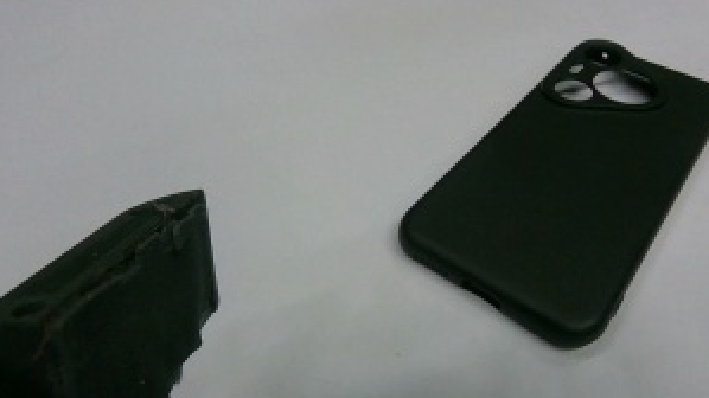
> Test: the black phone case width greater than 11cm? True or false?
false
